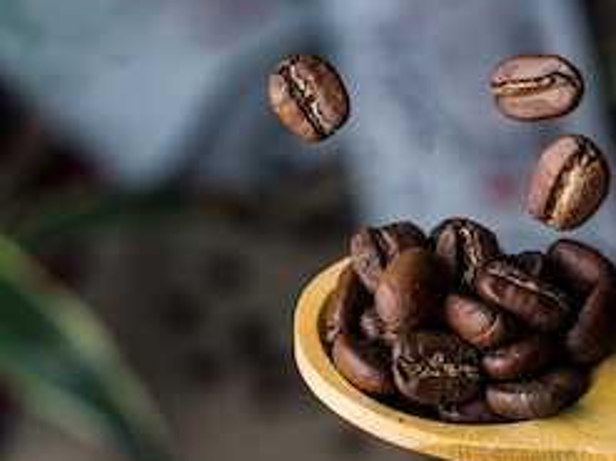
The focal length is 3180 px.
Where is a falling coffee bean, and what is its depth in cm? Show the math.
Location: (567, 183)
Edges: (547, 225), (589, 140)
Apparent size = √((589 - 547)² + (225 - 140)²) = 95 px
Actual size ≈ 1.2 cm
Depth = focal length · actual size / apparent size = 3180 · 1.2 / 95 = 40.2 cm
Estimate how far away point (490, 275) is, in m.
0.384
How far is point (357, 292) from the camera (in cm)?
38.7
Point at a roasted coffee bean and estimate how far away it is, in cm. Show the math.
Location: (537, 394)
Edges: (490, 404), (584, 382)
Apparent size = √((584 - 490)² + (404 - 382)²) = 97 px
Actual size ≈ 1.1 cm
Depth = focal length · actual size / apparent size = 3180 · 1.1 / 97 = 36.1 cm
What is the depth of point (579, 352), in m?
0.383
